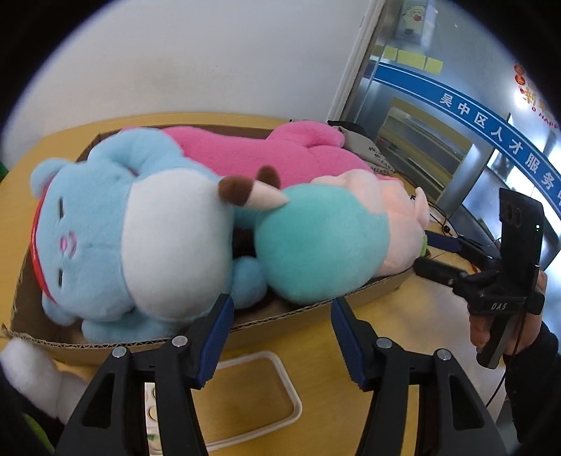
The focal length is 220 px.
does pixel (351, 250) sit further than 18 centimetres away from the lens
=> No.
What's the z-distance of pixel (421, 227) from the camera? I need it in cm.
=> 16.6
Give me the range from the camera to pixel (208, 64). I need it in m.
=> 0.498
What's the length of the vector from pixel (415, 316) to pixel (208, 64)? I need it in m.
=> 0.850
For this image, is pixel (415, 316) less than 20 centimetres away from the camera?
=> No.
